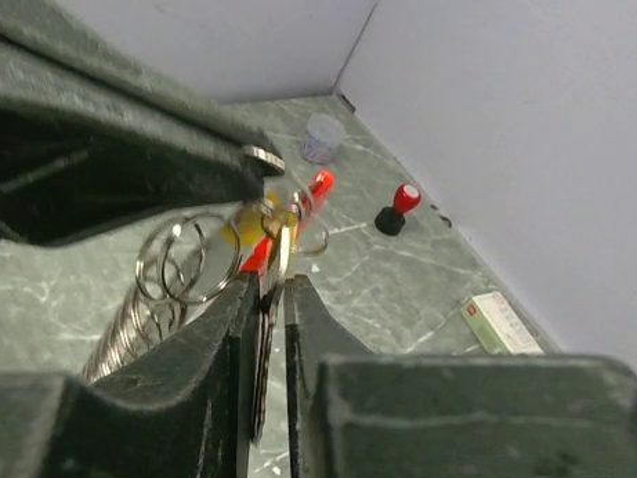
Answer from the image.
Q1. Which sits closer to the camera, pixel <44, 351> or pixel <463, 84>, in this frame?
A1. Pixel <44, 351>.

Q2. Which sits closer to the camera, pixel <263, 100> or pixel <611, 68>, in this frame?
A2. Pixel <611, 68>.

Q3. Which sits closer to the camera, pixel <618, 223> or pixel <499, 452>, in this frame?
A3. Pixel <499, 452>.

